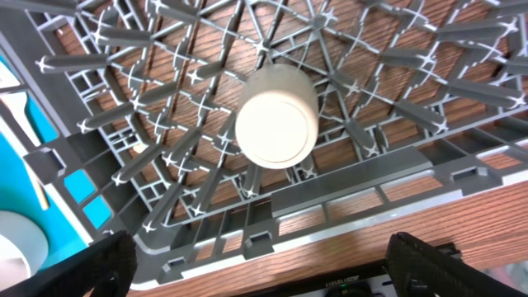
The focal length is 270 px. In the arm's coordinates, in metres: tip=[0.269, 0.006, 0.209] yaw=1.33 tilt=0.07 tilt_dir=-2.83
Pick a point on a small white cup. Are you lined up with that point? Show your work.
Small white cup: pixel (275, 127)
Where the gripper would land: (267, 147)
Offset right in the picture ≈ 0.005 m
Offset up in the picture ≈ 0.015 m
Picture right, in the arm's axes = (cos(yaw), sin(yaw)) = (cos(1.33), sin(1.33)) = (0.238, 0.971)
Picture up, in the arm's axes = (-sin(yaw), cos(yaw)) = (-0.971, 0.238)
Move = offset right * picture right + offset up * picture up = 0.005 * (0.238, 0.971) + 0.015 * (-0.971, 0.238) = (-0.013, 0.008) m
Goal = tip + move = (0.269, 0.006) + (-0.013, 0.008) = (0.256, 0.014) m
Length of the move = sqrt((-0.013)^2 + 0.008^2) = 0.015 m
Lined up (within 0.02 m)? 0.015 < 0.02, so yes
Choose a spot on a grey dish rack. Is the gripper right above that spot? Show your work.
Grey dish rack: pixel (444, 157)
Where the gripper would land: (267, 147)
Offset right in the picture ≈ 0.167 m
Offset up in the picture ≈ -0.033 m
Picture right, in the arm's axes = (cos(yaw), sin(yaw)) = (cos(1.33), sin(1.33)) = (0.238, 0.971)
Picture up, in the arm's axes = (-sin(yaw), cos(yaw)) = (-0.971, 0.238)
Move = offset right * picture right + offset up * picture up = 0.167 * (0.238, 0.971) + (-0.033) * (-0.971, 0.238) = (0.072, 0.154) m
Goal = tip + move = (0.269, 0.006) + (0.072, 0.154) = (0.341, 0.160) m
Length of the move = sqrt(0.072^2 + 0.154^2) = 0.170 m
Lined up (within 0.02 m)? 0.170 >= 0.02, so no
